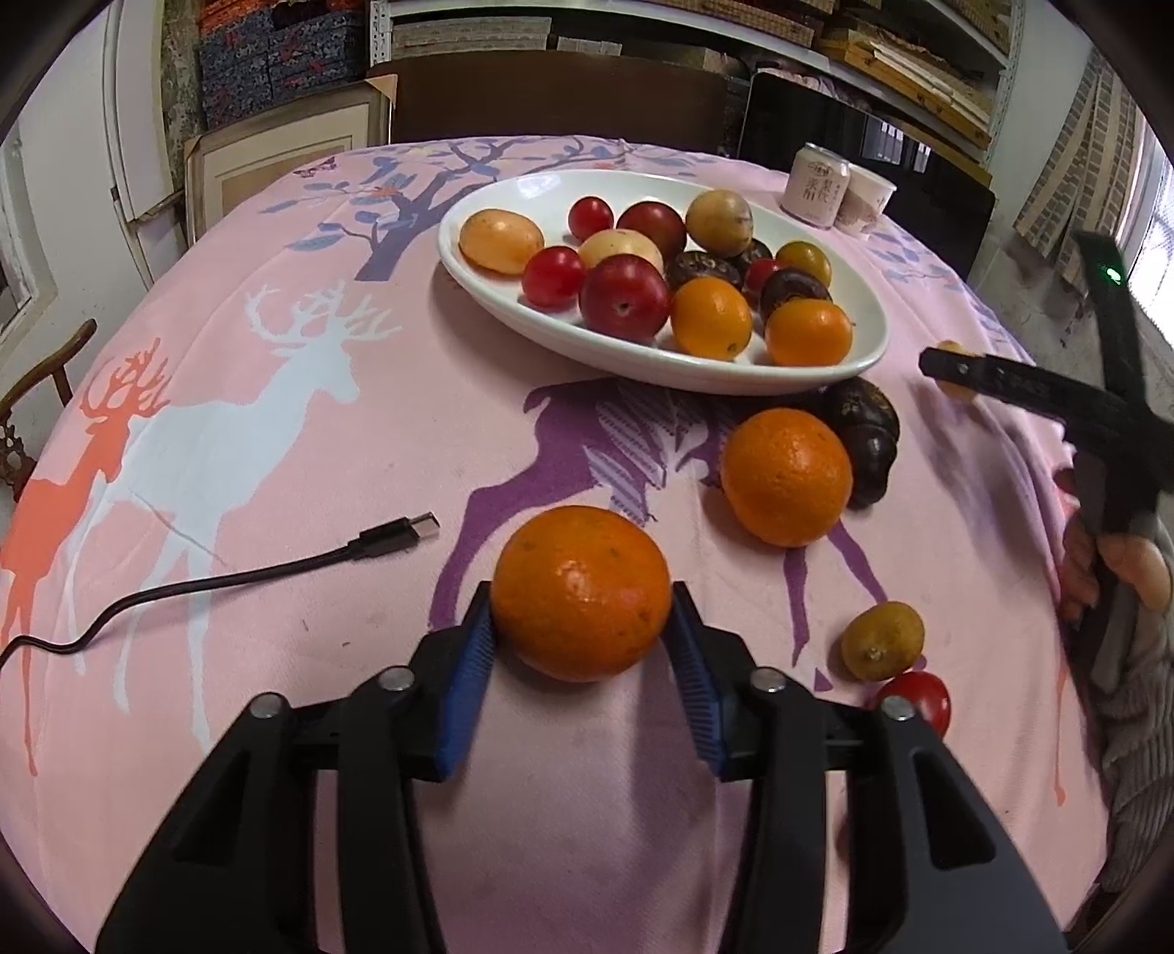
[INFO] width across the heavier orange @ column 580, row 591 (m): 0.042
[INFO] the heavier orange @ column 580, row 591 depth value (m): 0.095
